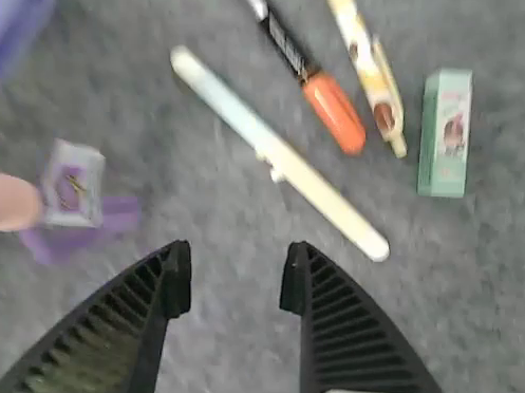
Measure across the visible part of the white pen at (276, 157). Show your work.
Physical size ≈ 14.8 cm
Opposite edges: (170, 55), (383, 260)
Apparent size = sqrt((383 - 170)^2 + (260 - 55)^2) = 296 px
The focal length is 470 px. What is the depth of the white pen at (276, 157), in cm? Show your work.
Distance from the camera = focal length * physical size / apparent size = 470 * 14.8 / 296 = 23.5 cm
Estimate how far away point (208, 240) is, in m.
0.239
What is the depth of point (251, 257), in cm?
23.9
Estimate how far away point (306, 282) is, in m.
0.112
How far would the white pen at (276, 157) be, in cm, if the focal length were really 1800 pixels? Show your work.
Distance from the camera = focal length * physical size / apparent size = 1800 * 14.8 / 296 = 90.0 cm
